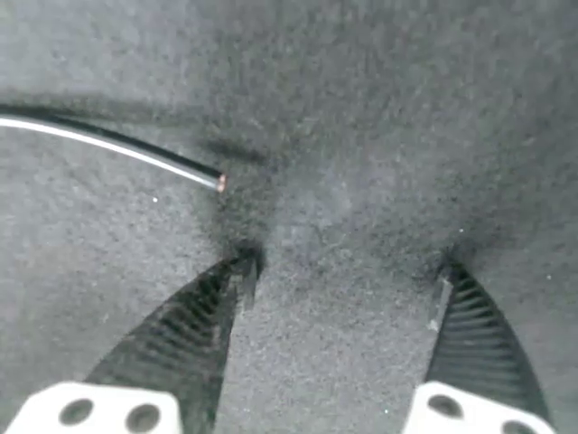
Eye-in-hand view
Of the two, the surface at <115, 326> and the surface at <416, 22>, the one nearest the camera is the surface at <416, 22>.
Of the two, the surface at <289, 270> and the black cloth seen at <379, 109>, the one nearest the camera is the black cloth seen at <379, 109>.
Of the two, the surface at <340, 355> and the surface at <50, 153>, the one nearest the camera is the surface at <50, 153>.
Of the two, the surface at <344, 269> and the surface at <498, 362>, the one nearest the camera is the surface at <498, 362>.
